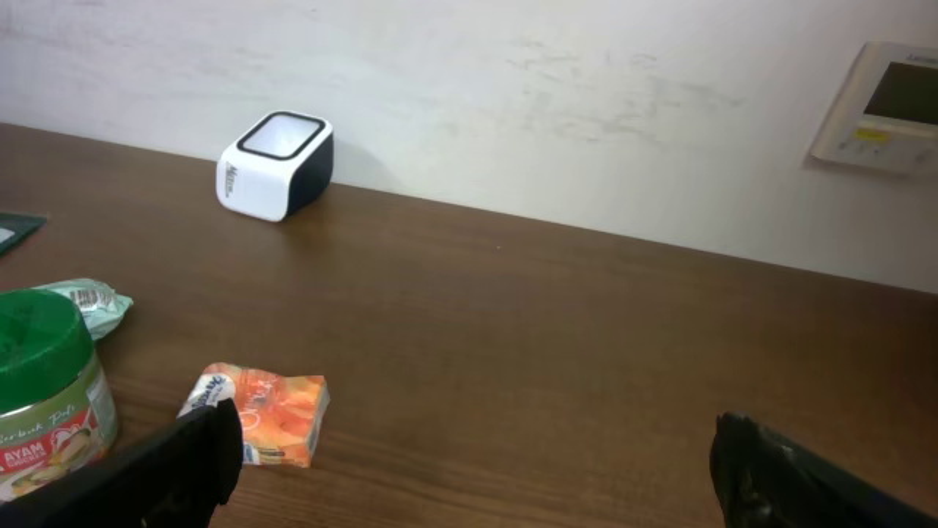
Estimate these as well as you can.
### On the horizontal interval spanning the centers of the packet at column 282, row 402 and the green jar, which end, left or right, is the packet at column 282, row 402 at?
right

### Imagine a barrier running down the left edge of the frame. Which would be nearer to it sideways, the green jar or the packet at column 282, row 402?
the green jar

